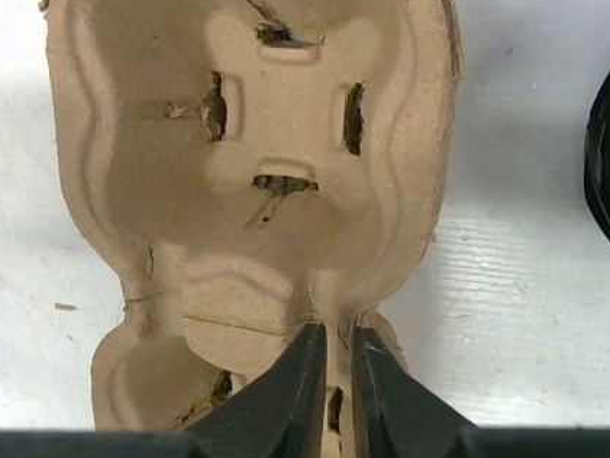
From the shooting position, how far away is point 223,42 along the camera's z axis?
0.587 feet

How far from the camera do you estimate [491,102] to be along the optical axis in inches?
7.59

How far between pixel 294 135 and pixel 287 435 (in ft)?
0.396

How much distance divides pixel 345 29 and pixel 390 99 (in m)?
0.043

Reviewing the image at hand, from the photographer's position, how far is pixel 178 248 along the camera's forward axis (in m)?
0.170

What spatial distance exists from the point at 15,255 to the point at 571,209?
244 mm

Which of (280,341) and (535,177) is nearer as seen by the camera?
(280,341)

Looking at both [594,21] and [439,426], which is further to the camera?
[594,21]

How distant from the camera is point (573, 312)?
0.205 metres

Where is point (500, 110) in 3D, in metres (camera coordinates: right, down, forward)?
(0.067, -0.040, 0.193)

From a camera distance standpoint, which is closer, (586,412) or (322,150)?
(322,150)

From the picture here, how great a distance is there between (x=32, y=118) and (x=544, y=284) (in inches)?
8.59

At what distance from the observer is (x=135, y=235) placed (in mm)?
170

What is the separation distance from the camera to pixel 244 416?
8.5cm

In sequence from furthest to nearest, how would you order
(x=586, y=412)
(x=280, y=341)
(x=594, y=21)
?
(x=586, y=412), (x=594, y=21), (x=280, y=341)

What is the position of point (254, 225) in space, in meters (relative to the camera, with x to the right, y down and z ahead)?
(-0.015, -0.001, 0.174)

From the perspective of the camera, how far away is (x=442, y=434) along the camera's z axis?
76 mm

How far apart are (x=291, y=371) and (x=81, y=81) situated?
0.099 m

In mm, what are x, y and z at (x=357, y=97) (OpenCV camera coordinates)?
(16, -39, 174)

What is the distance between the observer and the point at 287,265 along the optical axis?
0.157 meters

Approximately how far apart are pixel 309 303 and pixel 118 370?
6.9 centimetres

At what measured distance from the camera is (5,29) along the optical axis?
0.791 feet

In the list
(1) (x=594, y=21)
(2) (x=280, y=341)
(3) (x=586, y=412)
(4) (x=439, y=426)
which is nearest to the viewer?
(4) (x=439, y=426)
